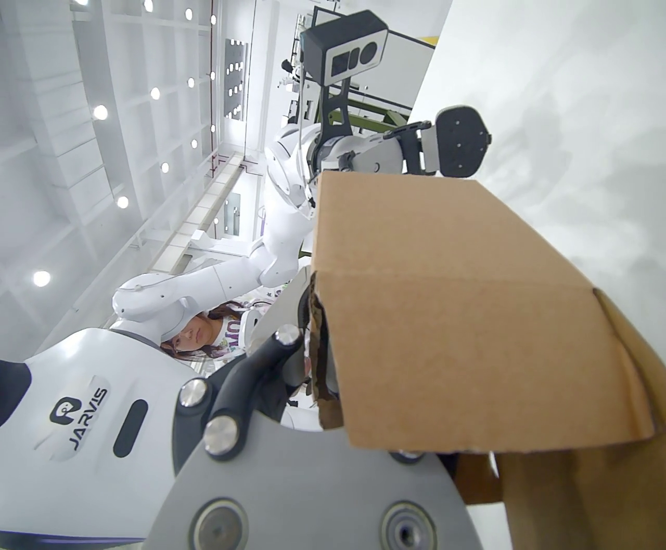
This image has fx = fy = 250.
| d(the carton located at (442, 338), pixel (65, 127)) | 5.5 meters |
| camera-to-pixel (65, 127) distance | 3.3 meters |
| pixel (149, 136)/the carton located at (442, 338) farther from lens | Pixel (149, 136) |
